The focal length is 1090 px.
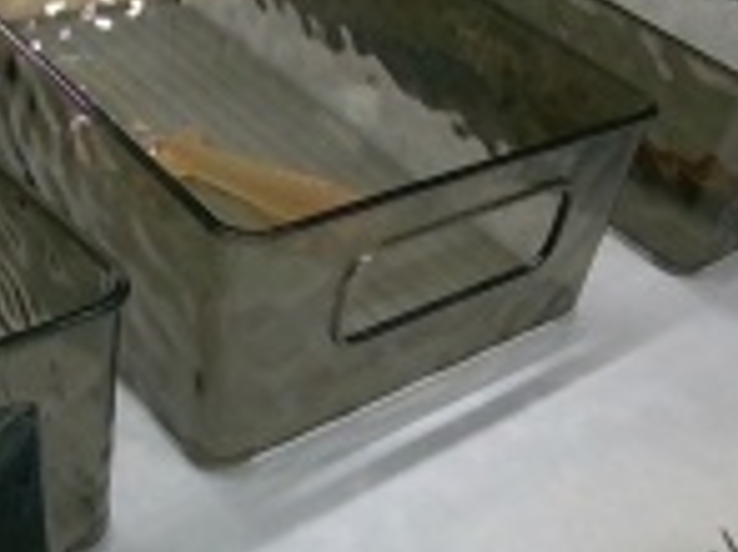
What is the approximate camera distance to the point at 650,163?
38.7 cm

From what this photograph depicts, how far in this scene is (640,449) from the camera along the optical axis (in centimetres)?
31.7

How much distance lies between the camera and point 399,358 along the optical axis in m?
0.305

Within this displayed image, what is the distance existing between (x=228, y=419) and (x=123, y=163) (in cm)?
6.7

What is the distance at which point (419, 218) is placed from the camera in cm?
26.9

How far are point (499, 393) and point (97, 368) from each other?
0.143m

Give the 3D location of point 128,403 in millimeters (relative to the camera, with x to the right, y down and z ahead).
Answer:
(-66, 35, 296)

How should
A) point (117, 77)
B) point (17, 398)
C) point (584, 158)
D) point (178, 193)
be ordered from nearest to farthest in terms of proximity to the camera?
point (17, 398), point (178, 193), point (584, 158), point (117, 77)

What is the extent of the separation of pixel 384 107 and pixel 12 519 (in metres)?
0.342

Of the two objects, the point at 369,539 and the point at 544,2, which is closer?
the point at 369,539

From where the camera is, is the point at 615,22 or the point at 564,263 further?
the point at 615,22

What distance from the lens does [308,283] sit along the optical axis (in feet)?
0.843

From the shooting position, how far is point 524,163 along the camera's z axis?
0.287 m

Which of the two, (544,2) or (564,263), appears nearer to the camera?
(564,263)

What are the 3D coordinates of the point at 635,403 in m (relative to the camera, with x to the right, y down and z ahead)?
(0.082, 0.040, 0.332)

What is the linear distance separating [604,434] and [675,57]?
0.430 feet

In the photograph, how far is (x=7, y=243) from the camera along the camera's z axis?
250 mm

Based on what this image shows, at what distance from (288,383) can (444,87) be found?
0.502 feet

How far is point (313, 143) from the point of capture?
422 mm

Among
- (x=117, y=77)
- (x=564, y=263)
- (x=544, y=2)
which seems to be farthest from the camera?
(x=117, y=77)

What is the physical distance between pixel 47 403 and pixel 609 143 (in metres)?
0.173

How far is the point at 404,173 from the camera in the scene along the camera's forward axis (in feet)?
1.358

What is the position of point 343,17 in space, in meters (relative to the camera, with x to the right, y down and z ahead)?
(-0.009, -0.096, 0.421)
